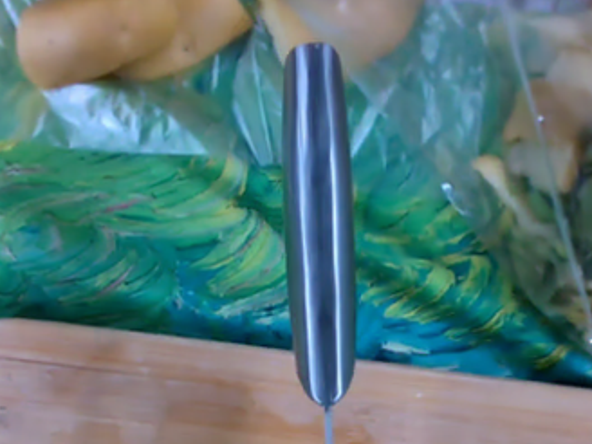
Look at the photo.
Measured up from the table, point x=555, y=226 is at 24 millimetres.
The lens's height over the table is 369 millimetres.
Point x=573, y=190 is 25 millimetres above the table.
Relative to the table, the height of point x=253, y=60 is 0 millimetres.
